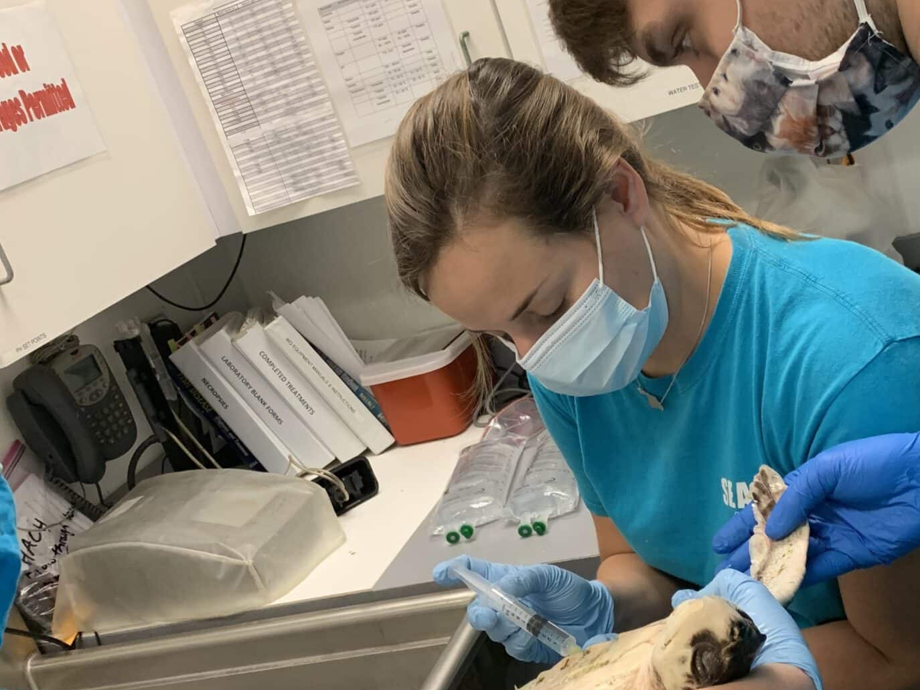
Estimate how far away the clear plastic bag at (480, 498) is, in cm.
215.0
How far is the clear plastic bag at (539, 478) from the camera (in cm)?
202.7
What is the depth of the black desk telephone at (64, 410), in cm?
222.5
